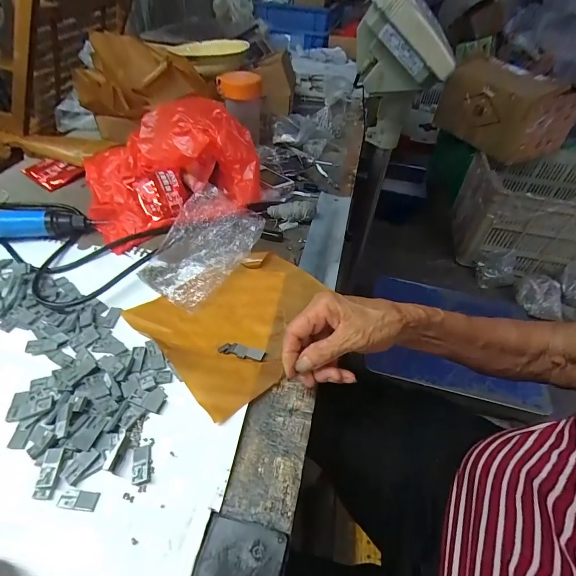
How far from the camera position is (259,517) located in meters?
0.260

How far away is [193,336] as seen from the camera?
37.5 centimetres

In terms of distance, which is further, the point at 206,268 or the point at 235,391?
the point at 206,268

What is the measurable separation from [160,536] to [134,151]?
548 millimetres

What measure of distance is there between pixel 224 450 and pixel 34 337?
244 mm

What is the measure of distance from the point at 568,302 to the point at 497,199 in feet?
1.836

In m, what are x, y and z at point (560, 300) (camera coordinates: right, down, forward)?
(1.042, 0.046, 1.295)

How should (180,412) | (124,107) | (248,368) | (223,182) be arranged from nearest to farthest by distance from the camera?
(180,412) → (248,368) → (223,182) → (124,107)

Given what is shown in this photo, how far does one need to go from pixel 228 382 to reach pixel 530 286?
1393 mm

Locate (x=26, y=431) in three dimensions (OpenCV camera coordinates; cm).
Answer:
(-23.0, 12.6, 29.8)

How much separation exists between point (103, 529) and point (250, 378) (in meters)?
0.159

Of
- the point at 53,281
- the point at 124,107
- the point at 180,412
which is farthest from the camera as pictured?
the point at 124,107

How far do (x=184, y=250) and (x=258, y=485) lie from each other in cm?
28.4

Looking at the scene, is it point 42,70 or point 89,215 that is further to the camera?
point 42,70

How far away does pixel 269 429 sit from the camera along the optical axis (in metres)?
0.308

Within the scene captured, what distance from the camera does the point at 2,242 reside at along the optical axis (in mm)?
484

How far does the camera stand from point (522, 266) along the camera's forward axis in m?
1.389

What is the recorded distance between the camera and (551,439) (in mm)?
264

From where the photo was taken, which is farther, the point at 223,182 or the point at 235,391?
the point at 223,182

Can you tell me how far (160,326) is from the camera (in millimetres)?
380

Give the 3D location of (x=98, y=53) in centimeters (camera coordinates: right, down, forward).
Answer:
(-38.5, -47.7, 68.7)

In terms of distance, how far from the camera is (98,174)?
559mm

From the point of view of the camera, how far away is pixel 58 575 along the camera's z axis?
234 millimetres
